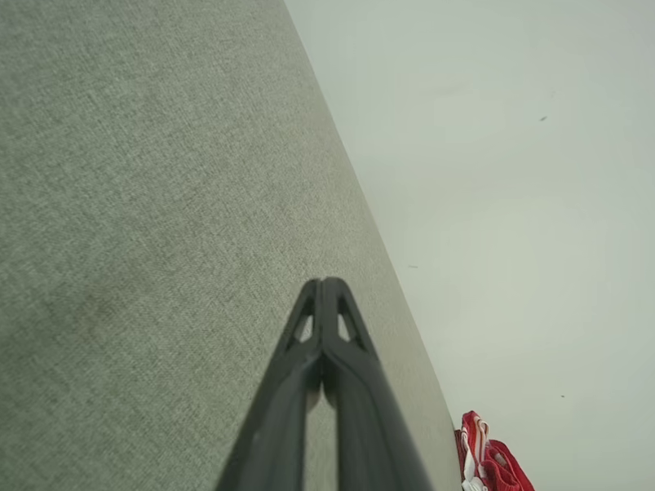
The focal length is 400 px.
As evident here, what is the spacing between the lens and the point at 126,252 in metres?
0.137

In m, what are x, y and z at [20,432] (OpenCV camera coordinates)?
(-0.080, 0.049, 0.098)

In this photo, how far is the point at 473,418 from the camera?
569 mm

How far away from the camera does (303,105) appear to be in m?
0.362

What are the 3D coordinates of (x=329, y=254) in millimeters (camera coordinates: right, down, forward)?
(1, 7, 298)

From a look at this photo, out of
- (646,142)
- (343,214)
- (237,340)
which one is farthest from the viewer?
(646,142)

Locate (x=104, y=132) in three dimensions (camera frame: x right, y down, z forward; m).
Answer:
(-0.081, -0.041, 0.141)

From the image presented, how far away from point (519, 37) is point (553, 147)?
0.149m

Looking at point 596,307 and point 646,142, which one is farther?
point 596,307

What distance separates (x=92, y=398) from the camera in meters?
0.116

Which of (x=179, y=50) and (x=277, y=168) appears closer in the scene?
(x=179, y=50)

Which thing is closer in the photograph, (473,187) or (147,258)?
(147,258)

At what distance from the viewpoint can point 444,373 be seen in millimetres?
769

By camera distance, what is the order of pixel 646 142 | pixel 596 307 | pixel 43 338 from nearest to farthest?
pixel 43 338
pixel 646 142
pixel 596 307

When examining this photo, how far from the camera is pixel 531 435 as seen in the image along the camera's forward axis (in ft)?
2.681

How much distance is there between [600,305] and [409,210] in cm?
35.2

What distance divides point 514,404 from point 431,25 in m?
0.694

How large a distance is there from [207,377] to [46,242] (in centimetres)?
7.6

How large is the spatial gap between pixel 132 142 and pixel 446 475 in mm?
454

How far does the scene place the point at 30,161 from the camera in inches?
4.54

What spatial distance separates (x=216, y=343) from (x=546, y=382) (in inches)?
30.17

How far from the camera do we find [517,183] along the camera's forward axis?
0.569 m

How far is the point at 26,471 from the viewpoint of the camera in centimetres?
9.7
